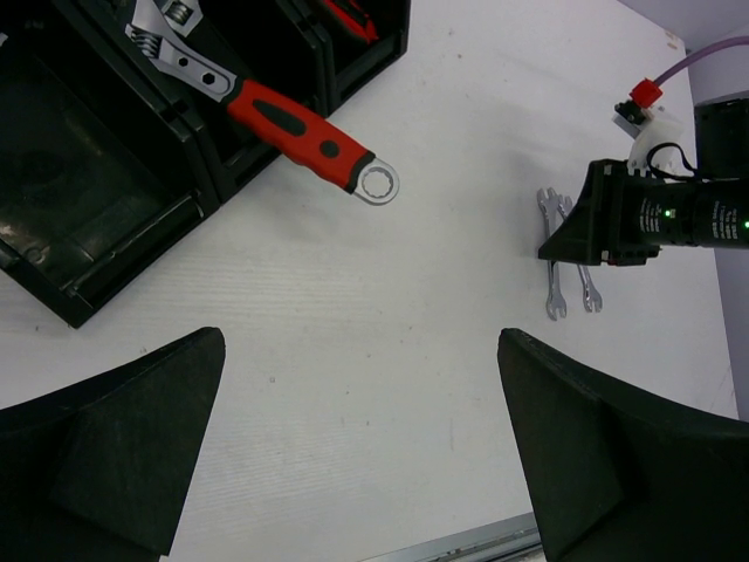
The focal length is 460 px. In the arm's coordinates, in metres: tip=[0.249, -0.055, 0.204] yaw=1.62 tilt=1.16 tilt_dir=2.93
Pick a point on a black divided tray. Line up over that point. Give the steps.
Black divided tray: at (118, 158)
Spot straight below the gripper: (221, 362)
Gap right in the image ≈ -0.079 m
Gap up in the image ≈ 0.136 m
Image right, in the arm's axes = (cos(yaw), sin(yaw)) = (cos(1.62), sin(1.62)) = (-0.049, 0.999)
Image up, in the arm's axes = (-sin(yaw), cos(yaw)) = (-0.999, -0.049)
Move = gap right × image right + gap up × image up = -0.079 × (-0.049, 0.999) + 0.136 × (-0.999, -0.049) = (-0.132, -0.086) m
Goal = tip + move = (0.249, -0.055) + (-0.132, -0.086) = (0.117, -0.141) m
Distance to move = √((-0.132)² + (-0.086)²) = 0.158 m
Lined up to begin with (within 0.02 m)? 0.158 ≥ 0.02, so no
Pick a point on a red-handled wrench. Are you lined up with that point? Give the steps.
Red-handled wrench: at (284, 123)
Spot straight below the gripper: (221, 362)
Gap right in the image ≈ 0.016 m
Gap up in the image ≈ 0.154 m
Image right, in the arm's axes = (cos(yaw), sin(yaw)) = (cos(1.62), sin(1.62)) = (-0.049, 0.999)
Image up, in the arm's axes = (-sin(yaw), cos(yaw)) = (-0.999, -0.049)
Move = gap right × image right + gap up × image up = 0.016 × (-0.049, 0.999) + 0.154 × (-0.999, -0.049) = (-0.155, 0.008) m
Goal = tip + move = (0.249, -0.055) + (-0.155, 0.008) = (0.094, -0.047) m
Distance to move = √((-0.155)² + 0.008²) = 0.155 m
Lined up (within 0.02 m)? 0.155 ≥ 0.02, so no
